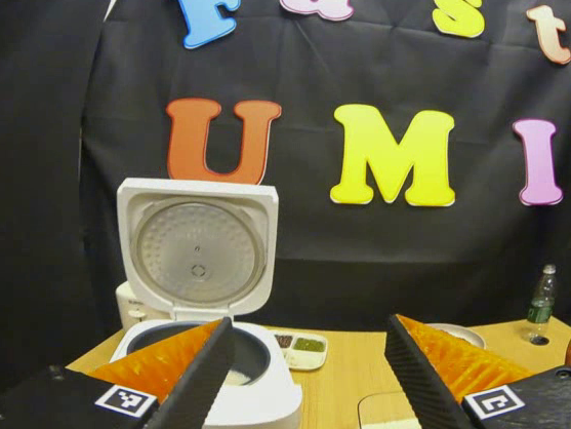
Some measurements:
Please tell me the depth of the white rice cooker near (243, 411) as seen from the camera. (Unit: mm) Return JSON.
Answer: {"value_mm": 257}
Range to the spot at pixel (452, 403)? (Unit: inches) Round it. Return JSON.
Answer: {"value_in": 3}
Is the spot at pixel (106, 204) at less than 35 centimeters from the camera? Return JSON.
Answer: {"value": false}
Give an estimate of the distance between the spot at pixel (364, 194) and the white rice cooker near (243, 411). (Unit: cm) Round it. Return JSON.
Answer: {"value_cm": 67}
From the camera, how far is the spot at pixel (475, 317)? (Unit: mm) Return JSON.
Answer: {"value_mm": 824}
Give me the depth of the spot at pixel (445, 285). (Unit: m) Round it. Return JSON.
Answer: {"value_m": 0.82}
